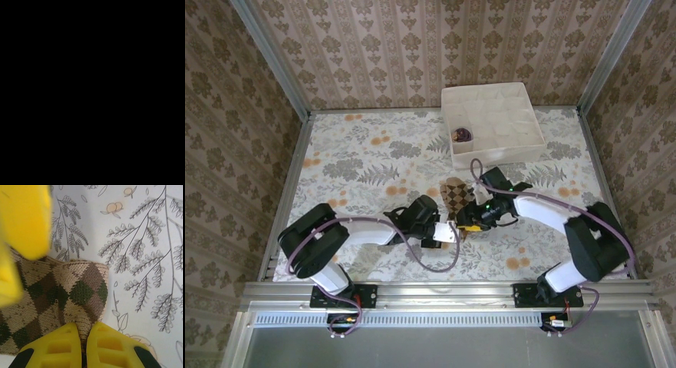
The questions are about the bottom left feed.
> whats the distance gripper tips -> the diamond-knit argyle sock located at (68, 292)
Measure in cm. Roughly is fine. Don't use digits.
three centimetres
